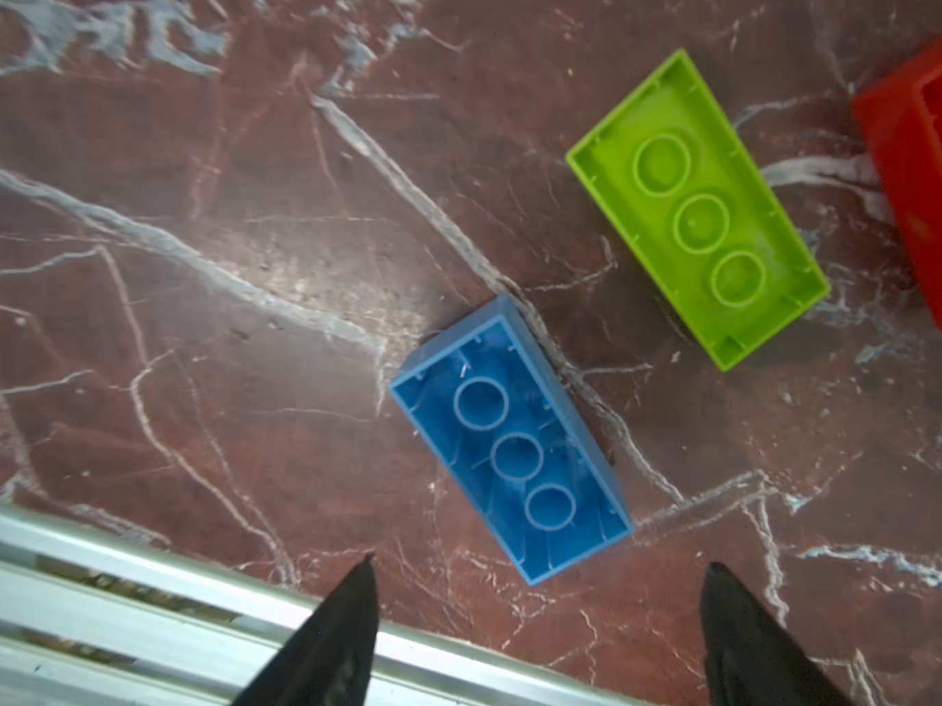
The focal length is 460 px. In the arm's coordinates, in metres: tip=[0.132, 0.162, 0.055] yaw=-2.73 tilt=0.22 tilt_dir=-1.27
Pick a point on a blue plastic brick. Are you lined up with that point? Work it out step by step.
Blue plastic brick: pixel (476, 388)
Where the gripper would land: (537, 506)
Error right in the image ~ -0.015 m
Error up in the image ~ 0.030 m
Image right, in the arm's axes = (cos(yaw), sin(yaw)) = (cos(-2.73), sin(-2.73)) = (-0.916, -0.400)
Image up, in the arm's axes = (-sin(yaw), cos(yaw)) = (0.400, -0.916)
Move = error right * image right + error up * image up = -0.015 * (-0.916, -0.400) + 0.030 * (0.400, -0.916) = (0.026, -0.021) m
New position = tip + move = (0.132, 0.162) + (0.026, -0.021) = (0.158, 0.141) m
Distance to move = sqrt(0.026**2 + (-0.021)**2) = 0.033 m
Lined up (within 0.02 m)? 0.033 >= 0.02, so no
